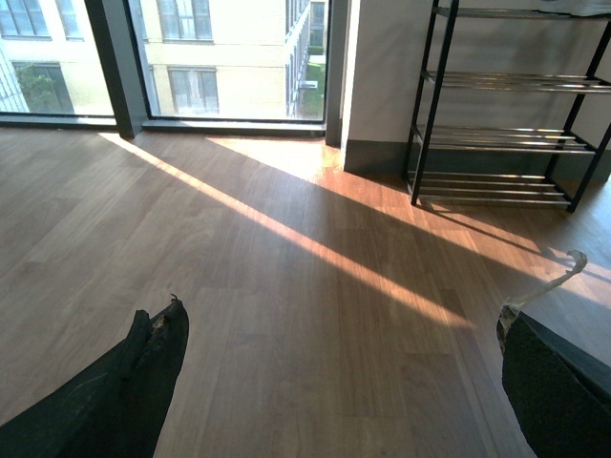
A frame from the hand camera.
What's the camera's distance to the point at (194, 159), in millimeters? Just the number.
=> 1448
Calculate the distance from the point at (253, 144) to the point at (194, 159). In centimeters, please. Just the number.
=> 27.0
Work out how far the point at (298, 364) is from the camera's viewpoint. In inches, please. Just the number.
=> 26.6
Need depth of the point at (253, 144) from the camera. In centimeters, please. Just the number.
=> 159.7
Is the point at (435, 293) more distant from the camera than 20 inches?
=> yes
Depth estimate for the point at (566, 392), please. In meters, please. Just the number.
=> 0.075
